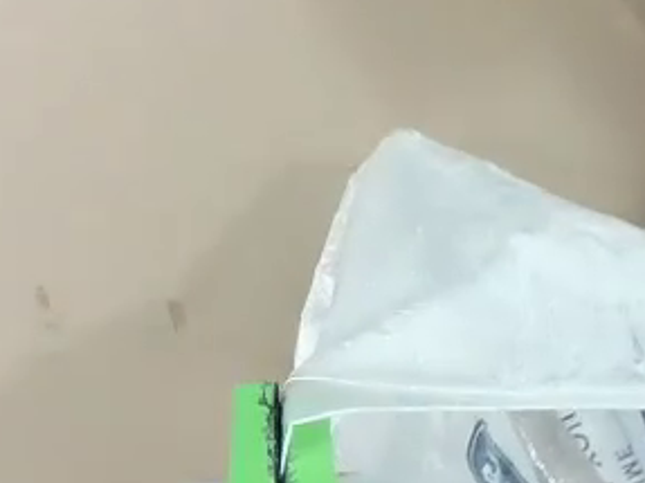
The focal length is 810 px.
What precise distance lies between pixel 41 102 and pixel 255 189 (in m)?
0.106

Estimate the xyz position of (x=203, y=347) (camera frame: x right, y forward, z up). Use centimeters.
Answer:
(-5.3, 35.2, -4.6)

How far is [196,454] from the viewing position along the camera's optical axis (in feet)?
1.120

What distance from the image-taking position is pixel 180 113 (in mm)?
368

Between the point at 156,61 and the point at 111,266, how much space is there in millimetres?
99

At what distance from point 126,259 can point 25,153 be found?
66mm

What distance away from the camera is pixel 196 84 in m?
0.373

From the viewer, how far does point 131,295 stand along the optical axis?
13.64 inches

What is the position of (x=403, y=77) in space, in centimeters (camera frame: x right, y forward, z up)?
(4.1, 40.7, 8.4)

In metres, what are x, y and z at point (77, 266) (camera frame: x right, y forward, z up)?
(-0.106, 0.341, -0.011)

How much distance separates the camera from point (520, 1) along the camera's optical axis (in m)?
0.439

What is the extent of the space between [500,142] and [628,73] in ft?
0.356

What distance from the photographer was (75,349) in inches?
13.17

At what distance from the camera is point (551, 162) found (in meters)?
0.424

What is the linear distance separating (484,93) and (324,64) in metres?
0.089

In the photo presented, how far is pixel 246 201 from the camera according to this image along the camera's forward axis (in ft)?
1.215

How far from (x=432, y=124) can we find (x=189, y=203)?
5.16 inches

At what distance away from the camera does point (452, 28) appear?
0.422 m
